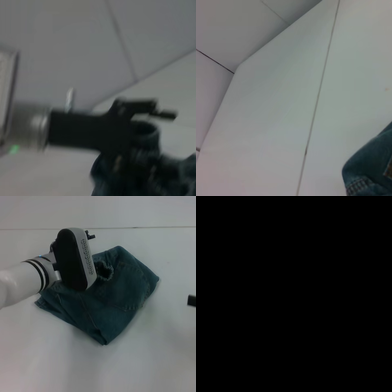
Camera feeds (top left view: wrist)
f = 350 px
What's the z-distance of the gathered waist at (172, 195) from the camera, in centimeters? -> Around 42.1 cm.
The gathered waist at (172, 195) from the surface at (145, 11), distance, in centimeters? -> Straight line: 81.6 cm.
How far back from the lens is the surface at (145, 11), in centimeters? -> It's about 112.9 cm away.
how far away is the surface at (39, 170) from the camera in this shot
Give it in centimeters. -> The depth is 76.1 cm.
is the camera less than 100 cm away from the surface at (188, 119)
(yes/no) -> Yes
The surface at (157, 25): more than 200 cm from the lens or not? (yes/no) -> No
